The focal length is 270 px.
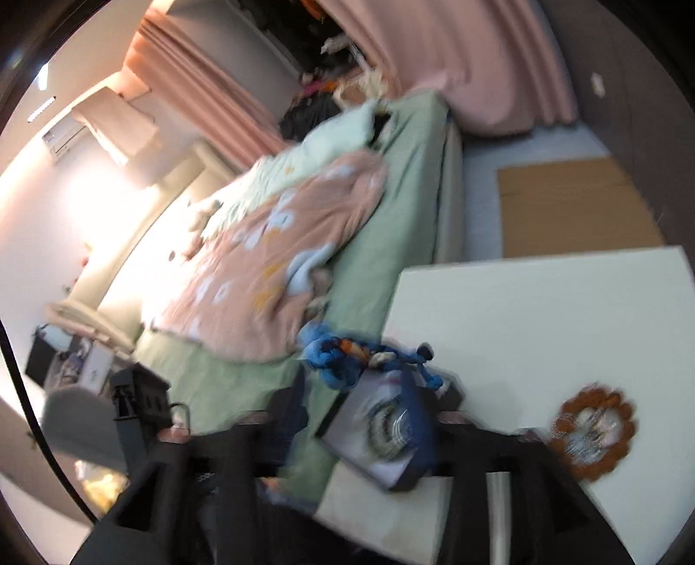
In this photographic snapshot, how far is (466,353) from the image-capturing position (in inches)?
10.59

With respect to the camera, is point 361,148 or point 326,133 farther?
point 326,133

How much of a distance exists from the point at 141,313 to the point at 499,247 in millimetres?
2138

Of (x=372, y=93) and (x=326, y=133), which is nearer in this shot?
(x=326, y=133)

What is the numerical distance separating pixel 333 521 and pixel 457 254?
72.4cm

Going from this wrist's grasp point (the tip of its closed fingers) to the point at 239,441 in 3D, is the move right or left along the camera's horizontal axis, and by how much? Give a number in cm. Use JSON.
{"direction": "left", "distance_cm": 3.5}

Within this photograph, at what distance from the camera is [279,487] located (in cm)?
28.7

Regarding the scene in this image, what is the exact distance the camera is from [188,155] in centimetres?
178.9

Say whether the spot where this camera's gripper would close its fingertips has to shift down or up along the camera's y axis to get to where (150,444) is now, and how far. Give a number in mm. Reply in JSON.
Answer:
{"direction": "down", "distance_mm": 64}

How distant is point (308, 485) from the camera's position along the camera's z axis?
271 millimetres

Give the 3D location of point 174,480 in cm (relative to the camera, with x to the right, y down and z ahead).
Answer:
(-4.9, 5.0, 4.9)

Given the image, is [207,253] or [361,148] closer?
[361,148]

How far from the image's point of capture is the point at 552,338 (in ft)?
0.709

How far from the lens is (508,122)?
0.999 meters

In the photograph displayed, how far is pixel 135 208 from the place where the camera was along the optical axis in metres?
1.460

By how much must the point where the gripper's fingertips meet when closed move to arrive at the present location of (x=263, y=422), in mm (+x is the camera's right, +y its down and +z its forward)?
(-31, 5, -50)

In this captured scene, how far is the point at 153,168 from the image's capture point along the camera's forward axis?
1.538 metres

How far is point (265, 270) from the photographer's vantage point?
484 millimetres

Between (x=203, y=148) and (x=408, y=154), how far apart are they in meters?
2.160

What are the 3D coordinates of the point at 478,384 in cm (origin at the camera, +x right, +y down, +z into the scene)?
(12.9, 8.7, 24.2)

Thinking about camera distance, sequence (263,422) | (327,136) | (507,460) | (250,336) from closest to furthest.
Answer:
1. (507,460)
2. (263,422)
3. (250,336)
4. (327,136)

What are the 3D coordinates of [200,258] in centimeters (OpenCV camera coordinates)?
(-78.5, -21.2, 121.9)

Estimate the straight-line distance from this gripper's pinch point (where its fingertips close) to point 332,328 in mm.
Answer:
287

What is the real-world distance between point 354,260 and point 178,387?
619 millimetres

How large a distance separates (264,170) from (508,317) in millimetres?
1238

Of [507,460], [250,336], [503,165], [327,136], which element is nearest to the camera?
[507,460]

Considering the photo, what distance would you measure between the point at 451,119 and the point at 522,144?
41.9 centimetres
